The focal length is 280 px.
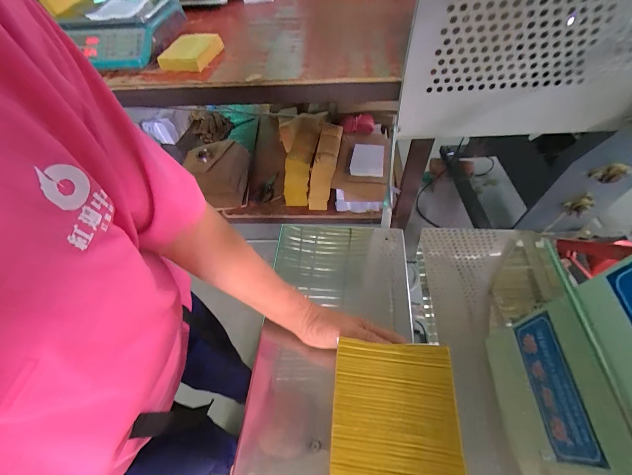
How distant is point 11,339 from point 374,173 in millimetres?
925

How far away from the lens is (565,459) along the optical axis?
1.523 ft

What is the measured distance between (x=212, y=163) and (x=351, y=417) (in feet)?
3.56

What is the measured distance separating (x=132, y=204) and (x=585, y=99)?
79.3 cm

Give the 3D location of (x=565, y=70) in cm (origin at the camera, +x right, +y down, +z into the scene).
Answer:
(46.7, -31.2, 52.0)

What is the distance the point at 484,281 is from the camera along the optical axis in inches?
36.87

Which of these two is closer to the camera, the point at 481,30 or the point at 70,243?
the point at 70,243

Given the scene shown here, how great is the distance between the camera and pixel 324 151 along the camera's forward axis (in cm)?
99.3

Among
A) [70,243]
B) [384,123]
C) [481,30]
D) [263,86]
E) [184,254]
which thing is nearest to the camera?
[70,243]

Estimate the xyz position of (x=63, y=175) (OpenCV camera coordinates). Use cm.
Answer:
(-16.4, -4.1, 18.1)

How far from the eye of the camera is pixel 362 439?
0.841 ft

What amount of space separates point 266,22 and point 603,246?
1.04m

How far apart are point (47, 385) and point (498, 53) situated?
0.73 m

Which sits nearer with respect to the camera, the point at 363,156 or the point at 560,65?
the point at 560,65

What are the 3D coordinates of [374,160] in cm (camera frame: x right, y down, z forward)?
(20.5, -26.8, 97.3)

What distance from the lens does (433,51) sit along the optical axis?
1.660 ft

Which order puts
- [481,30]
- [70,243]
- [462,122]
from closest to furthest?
[70,243] → [481,30] → [462,122]

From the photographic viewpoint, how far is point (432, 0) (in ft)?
1.68

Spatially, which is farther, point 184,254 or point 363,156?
point 363,156

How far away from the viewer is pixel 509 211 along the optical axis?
5.206 feet

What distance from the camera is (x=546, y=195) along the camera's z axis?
1.01 metres

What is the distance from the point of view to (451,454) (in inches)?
9.72

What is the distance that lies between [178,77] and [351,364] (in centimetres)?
80.7
